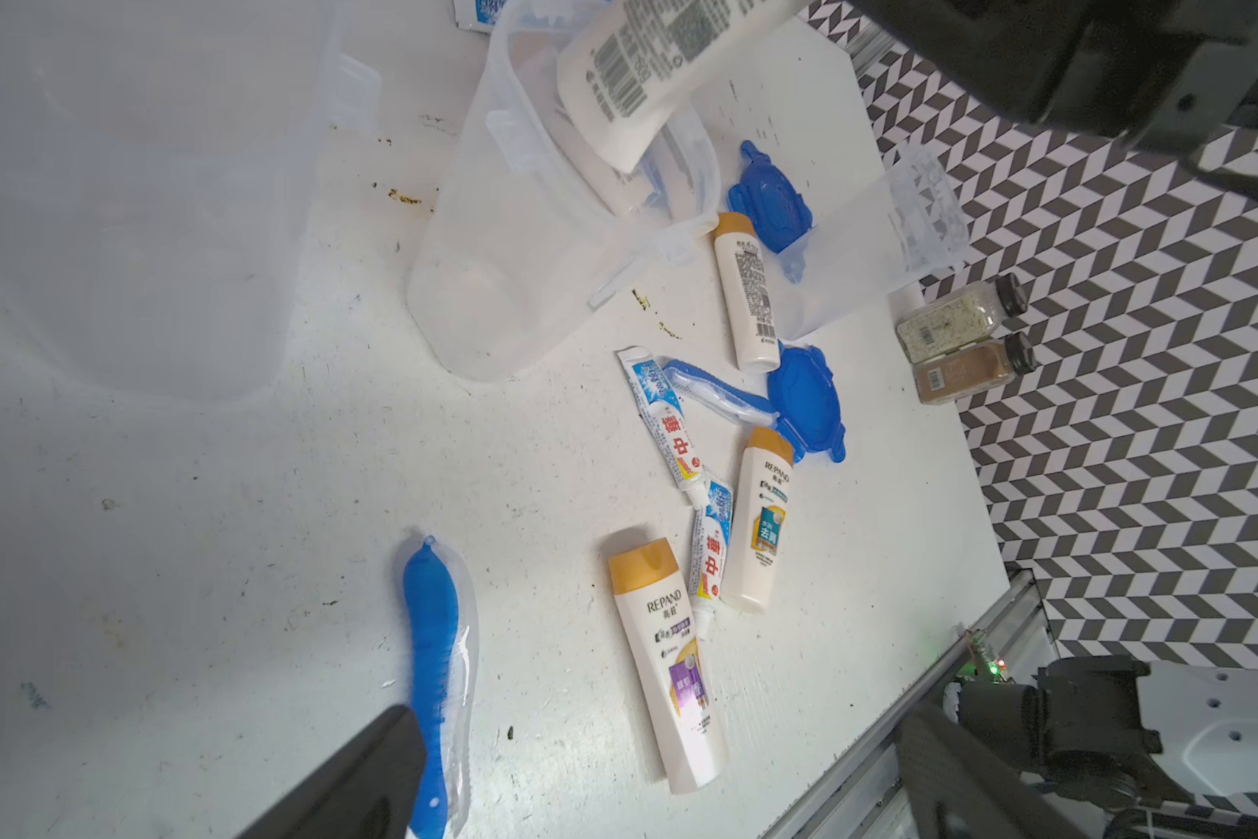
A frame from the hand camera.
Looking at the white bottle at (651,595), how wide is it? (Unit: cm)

Side to side, the width of the white bottle at (651,595) is about 3.4cm.

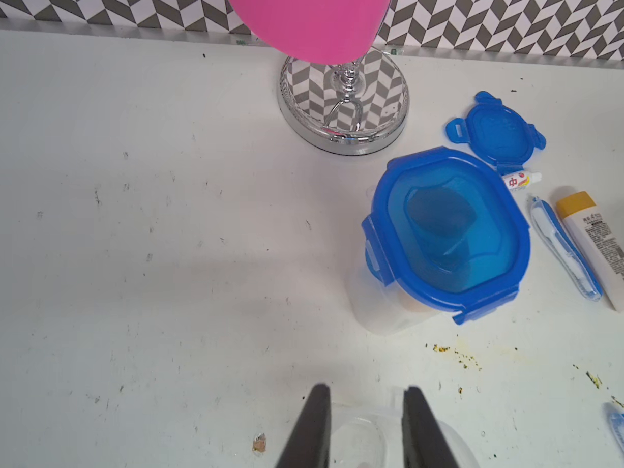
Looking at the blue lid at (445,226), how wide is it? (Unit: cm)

Side to side, the width of the blue lid at (445,226) is about 8.4cm.

